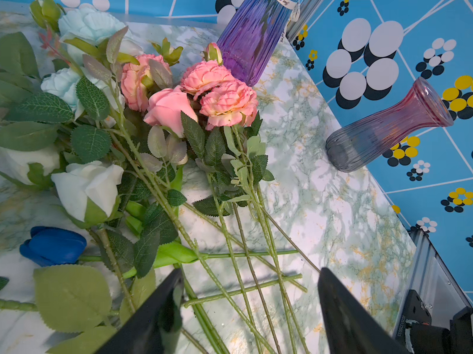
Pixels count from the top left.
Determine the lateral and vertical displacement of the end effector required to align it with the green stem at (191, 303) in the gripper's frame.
6.5 cm left; 15.1 cm down.
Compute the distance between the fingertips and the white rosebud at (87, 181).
17.7 cm.
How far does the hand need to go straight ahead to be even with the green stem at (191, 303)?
7.7 cm.
